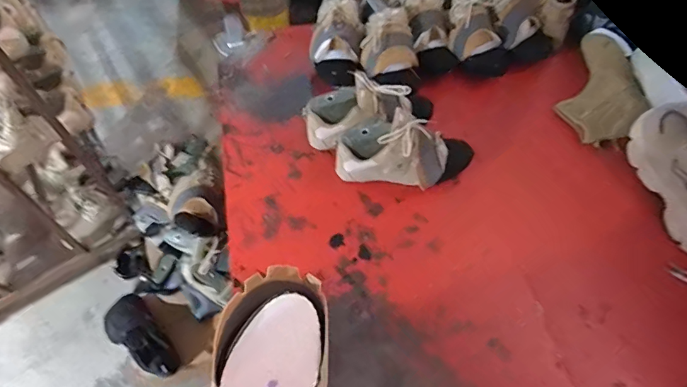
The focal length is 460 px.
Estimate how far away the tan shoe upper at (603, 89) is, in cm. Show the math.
Edge pixels: (583, 37), (648, 109)
Physical span ≈ 21.6 cm
Span in the image = √((648 − 583)² + (109 − 37)²) = 97 px
Distance = focal length × physical span ÷ span in the image = 460 × 21.6 ÷ 97 = 102.4 cm
